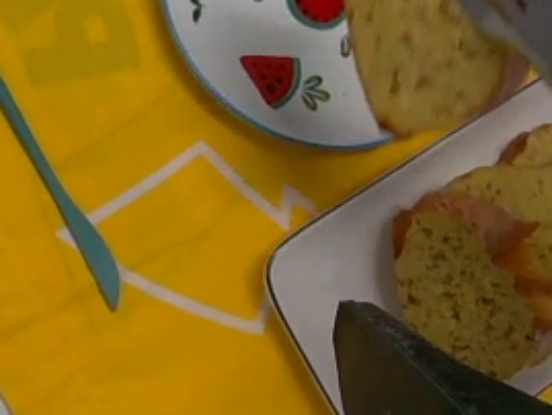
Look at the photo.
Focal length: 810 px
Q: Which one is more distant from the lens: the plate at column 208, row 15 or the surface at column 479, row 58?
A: the plate at column 208, row 15
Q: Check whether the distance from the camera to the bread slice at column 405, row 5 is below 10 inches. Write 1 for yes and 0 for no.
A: 0
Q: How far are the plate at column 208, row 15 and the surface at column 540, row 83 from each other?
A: It's about 8.1 inches.
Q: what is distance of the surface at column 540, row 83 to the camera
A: I'd say 20.3 inches.
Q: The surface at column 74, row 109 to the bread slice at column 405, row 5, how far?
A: About 7.4 inches, straight-line.
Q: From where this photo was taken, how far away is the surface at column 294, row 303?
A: The surface at column 294, row 303 sits about 17.6 inches away.
